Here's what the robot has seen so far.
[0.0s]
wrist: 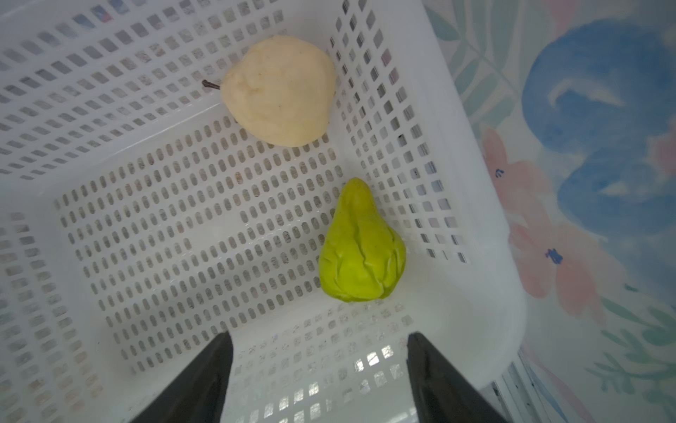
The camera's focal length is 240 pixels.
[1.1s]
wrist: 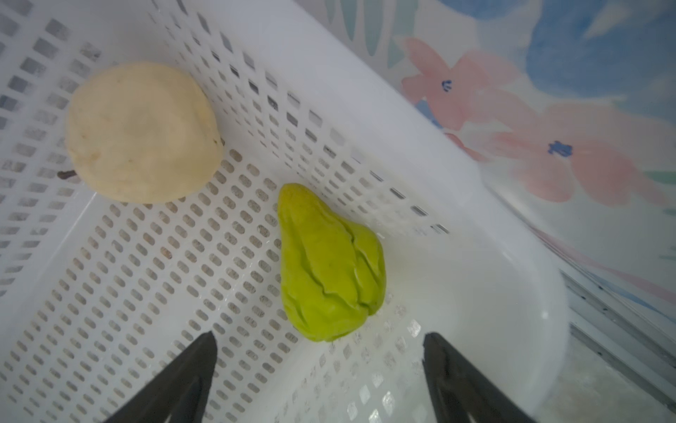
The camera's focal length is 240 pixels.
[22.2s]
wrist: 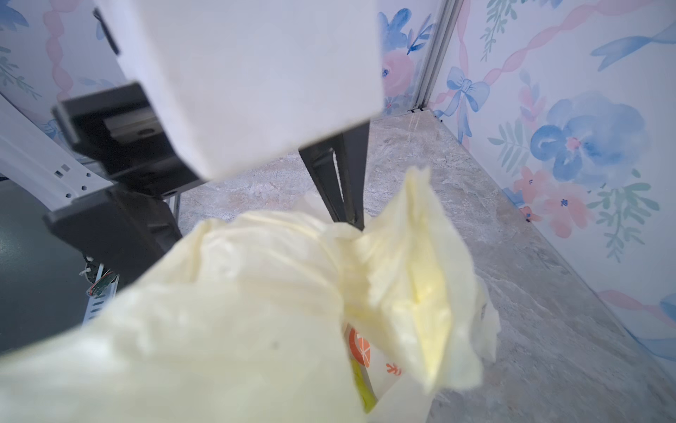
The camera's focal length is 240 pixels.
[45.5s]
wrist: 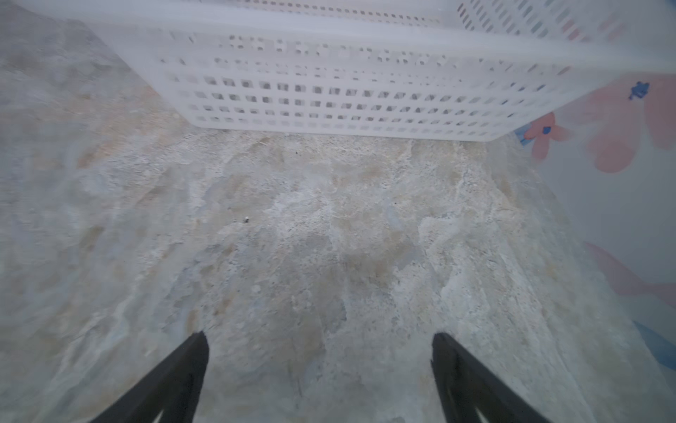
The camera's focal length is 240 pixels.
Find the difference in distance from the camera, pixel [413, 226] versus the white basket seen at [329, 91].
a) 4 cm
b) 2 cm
a) 4 cm

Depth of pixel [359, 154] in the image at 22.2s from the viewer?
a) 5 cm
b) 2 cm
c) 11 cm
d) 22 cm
c) 11 cm

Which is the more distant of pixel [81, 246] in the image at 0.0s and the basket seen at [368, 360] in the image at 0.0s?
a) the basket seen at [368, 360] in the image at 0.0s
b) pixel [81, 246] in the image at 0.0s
b) pixel [81, 246] in the image at 0.0s

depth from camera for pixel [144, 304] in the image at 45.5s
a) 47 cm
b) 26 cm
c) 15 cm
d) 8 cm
c) 15 cm

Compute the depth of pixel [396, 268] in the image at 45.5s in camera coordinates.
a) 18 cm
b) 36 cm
a) 18 cm

